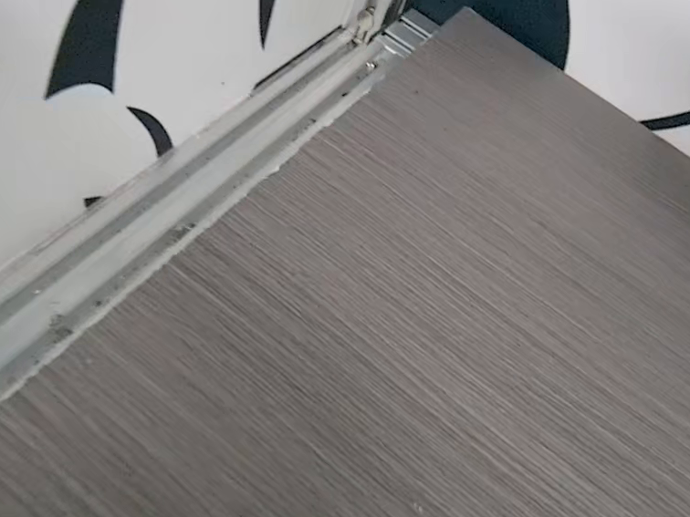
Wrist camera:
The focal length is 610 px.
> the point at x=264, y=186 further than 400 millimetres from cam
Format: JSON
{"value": false}
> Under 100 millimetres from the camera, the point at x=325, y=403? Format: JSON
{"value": false}
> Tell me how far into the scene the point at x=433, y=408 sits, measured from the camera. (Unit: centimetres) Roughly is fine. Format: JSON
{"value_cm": 27}
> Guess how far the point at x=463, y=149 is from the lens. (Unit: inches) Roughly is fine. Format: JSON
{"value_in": 16}
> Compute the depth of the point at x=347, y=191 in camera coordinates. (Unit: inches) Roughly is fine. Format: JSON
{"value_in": 13}
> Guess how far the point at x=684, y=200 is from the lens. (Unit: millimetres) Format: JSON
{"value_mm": 443}
